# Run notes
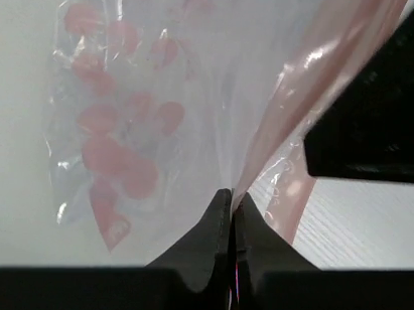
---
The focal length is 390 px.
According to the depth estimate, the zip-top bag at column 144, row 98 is 32.3 cm from the camera.
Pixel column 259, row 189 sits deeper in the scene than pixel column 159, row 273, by 28.6 cm.
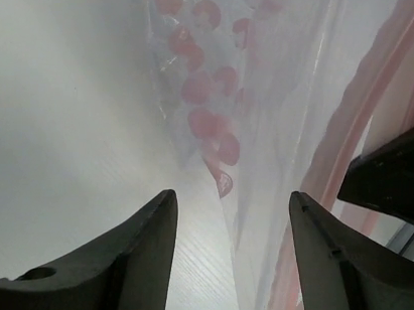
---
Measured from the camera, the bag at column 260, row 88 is 40.0 cm away.
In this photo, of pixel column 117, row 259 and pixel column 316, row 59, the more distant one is pixel column 316, row 59.
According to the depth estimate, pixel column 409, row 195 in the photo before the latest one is 31.5 cm from the camera.
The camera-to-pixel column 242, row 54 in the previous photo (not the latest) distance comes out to 32.9 cm.
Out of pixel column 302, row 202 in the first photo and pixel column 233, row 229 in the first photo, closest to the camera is pixel column 233, row 229 in the first photo.
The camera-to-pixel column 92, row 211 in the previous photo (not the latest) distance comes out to 32.2 cm.
